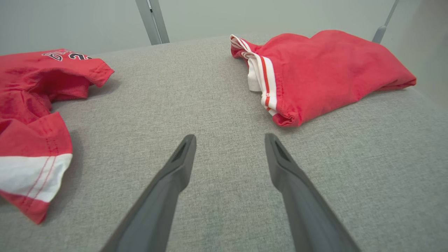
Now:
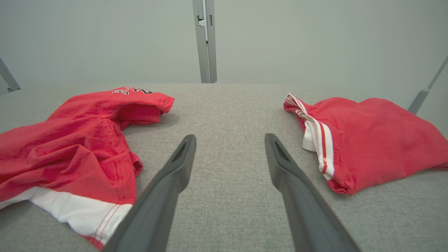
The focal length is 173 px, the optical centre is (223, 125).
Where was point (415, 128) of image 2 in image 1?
[365, 52]
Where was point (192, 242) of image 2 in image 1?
[124, 209]
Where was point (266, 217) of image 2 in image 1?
[208, 166]
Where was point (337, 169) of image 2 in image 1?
[280, 101]
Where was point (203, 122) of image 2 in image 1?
[139, 83]
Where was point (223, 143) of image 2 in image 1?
[161, 100]
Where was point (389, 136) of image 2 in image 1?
[337, 62]
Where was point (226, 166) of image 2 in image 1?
[164, 124]
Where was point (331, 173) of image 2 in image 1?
[273, 106]
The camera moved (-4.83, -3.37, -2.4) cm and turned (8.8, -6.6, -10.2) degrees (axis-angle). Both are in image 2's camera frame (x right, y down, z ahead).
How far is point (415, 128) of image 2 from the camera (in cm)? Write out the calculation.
Same point in image 1: (365, 52)
Lens distortion: too large to triangulate
Depth ≈ 24.6 cm
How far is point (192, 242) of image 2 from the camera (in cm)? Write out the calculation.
Same point in image 1: (124, 209)
Lens distortion: small
Corrected for the turn = (124, 209) rotated by (-8.8, 6.6, 10.2) degrees = (127, 220)
Shift in x = 127 - 192 = -65 px
Pixels from centre = 127 - 223 = -96 px
Depth = (focal length · move right - pixels from centre · move ahead) / shift = (173 · (-4.83) - (-96) · (-2.4)) / (-65) = (-835.59 - 230.4) / (-65) = -1065.99 / (-65) = 16.4 cm
